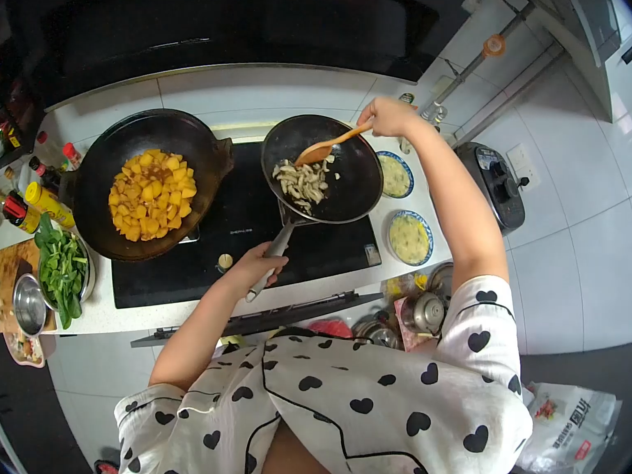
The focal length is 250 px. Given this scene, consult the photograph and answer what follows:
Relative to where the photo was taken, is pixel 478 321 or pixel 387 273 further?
pixel 387 273

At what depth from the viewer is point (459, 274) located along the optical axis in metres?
0.28

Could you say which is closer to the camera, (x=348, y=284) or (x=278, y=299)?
(x=278, y=299)

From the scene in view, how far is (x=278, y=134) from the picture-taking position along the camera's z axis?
0.59m

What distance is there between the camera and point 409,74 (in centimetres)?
48.5

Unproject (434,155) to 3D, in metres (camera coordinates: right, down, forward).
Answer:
(0.153, -0.103, 0.285)

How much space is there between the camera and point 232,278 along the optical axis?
1.266ft

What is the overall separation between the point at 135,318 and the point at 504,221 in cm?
106.0

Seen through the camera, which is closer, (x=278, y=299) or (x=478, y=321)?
(x=478, y=321)

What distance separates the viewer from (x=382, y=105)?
334 mm

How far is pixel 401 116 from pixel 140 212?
1.803 feet

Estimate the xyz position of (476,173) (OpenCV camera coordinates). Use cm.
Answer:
(49.8, -19.2, 64.8)

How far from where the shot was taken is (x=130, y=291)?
49.1 cm

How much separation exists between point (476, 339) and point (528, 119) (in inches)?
34.78

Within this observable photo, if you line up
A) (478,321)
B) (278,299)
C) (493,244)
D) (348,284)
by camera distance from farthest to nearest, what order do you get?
(348,284) > (278,299) > (493,244) > (478,321)

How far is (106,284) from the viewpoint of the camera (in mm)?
482

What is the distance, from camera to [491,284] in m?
0.22

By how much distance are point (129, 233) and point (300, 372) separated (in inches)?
18.51

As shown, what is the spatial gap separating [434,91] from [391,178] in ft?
1.14

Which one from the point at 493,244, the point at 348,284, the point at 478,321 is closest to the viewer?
the point at 478,321

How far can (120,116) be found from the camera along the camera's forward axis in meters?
0.42

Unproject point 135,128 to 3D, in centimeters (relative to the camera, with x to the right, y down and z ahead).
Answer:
(-45.0, -27.0, 46.7)

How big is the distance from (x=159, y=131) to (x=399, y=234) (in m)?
0.73
